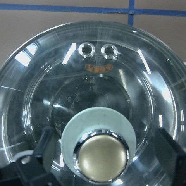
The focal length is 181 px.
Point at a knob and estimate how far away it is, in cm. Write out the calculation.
Pixel: (104, 155)
Edge pixels: (85, 175), (119, 141)
Apparent size = sqrt((119 - 85)**2 + (175 - 141)**2) = 48 px
Actual size ~ 3.7 cm
Distance from the camera = focal length * actual size / apparent size = 181 * 3.7 / 48 = 14.0 cm
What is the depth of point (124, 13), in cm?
31.4
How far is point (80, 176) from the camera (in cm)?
14.3
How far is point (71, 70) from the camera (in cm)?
15.1
